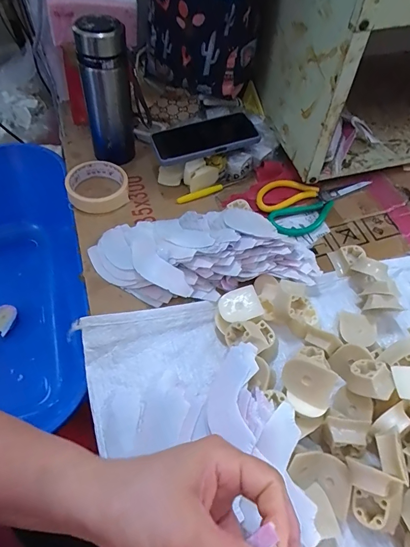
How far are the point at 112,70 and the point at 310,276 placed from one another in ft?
1.262

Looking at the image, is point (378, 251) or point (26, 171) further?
point (26, 171)

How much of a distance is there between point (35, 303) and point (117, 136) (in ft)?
1.224

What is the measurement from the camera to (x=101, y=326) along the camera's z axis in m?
0.416

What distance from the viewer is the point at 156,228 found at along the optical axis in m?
0.503

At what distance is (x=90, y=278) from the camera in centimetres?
48.7

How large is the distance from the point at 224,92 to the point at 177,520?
57.2 cm

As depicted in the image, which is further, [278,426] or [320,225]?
[320,225]

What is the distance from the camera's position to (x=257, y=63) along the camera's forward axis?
0.596 meters

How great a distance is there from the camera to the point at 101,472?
0.216 metres

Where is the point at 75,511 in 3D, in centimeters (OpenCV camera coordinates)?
(-7.2, 13.3, 20.1)

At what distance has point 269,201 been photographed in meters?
0.567

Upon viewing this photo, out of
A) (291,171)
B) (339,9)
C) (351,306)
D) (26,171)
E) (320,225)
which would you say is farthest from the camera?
(26,171)

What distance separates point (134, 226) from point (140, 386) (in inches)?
8.98

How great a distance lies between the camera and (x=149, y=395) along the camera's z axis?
1.320 feet

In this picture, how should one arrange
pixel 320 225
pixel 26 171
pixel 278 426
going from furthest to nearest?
1. pixel 26 171
2. pixel 320 225
3. pixel 278 426

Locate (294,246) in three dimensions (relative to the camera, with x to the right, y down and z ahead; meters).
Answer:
(0.114, -0.035, 0.457)

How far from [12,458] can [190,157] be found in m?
0.443

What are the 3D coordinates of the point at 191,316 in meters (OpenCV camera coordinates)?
(-0.017, 0.053, 0.451)

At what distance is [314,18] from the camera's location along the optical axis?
439 millimetres

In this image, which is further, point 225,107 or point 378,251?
point 225,107

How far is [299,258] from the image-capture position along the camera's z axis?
1.472 feet

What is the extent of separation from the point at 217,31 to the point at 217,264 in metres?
0.320
